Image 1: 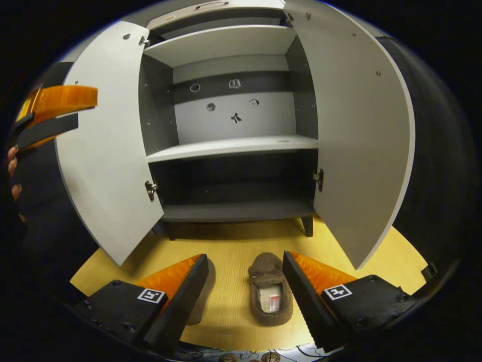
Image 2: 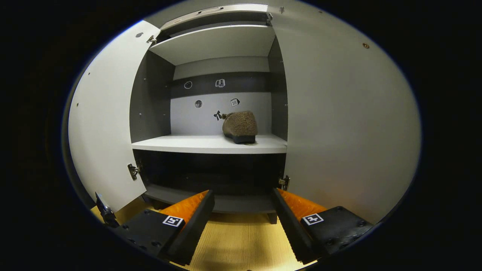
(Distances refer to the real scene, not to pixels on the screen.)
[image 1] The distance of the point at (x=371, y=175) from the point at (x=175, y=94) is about 72.1 centimeters.
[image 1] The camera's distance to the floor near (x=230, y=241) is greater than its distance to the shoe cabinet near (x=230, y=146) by 10.1 centimeters.
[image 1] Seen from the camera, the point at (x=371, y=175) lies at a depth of 17.8 centimeters.
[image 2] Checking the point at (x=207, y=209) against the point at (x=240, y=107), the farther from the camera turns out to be the point at (x=240, y=107).
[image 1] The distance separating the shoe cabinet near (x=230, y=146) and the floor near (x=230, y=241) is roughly 33.5 centimeters.
